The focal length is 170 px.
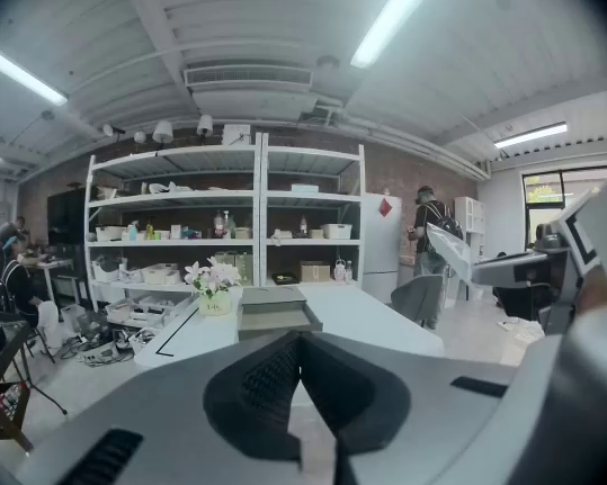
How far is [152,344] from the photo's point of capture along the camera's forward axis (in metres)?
0.304

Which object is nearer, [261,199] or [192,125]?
[261,199]

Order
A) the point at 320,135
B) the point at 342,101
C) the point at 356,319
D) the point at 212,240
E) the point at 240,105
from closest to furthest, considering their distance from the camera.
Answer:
the point at 356,319 → the point at 212,240 → the point at 240,105 → the point at 342,101 → the point at 320,135

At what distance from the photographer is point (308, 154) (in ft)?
4.915

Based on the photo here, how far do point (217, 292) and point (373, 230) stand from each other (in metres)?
1.596

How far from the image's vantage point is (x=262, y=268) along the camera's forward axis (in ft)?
4.738

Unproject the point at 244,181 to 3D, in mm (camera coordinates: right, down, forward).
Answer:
(-710, -753, 1960)

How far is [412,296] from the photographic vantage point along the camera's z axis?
1.087 meters

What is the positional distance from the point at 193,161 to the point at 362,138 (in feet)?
7.417

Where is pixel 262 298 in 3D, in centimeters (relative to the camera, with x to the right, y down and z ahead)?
(-15.0, 21.0, 60.0)

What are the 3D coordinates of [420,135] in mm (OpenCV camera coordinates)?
(2052, -1879, 2401)

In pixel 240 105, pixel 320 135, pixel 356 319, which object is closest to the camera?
pixel 356 319

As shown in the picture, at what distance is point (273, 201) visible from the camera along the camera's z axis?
5.861ft

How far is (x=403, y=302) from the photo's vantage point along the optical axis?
1115mm

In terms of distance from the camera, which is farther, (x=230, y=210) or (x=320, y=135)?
(x=320, y=135)

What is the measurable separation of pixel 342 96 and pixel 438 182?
94.42 inches

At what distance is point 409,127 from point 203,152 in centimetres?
297.3

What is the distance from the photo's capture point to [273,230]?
208.2 centimetres

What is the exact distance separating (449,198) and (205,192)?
4.056 metres

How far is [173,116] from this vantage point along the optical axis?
5.305 ft

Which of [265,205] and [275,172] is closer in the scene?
[265,205]

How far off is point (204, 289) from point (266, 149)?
135.8cm

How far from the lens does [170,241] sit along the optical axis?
4.102 ft
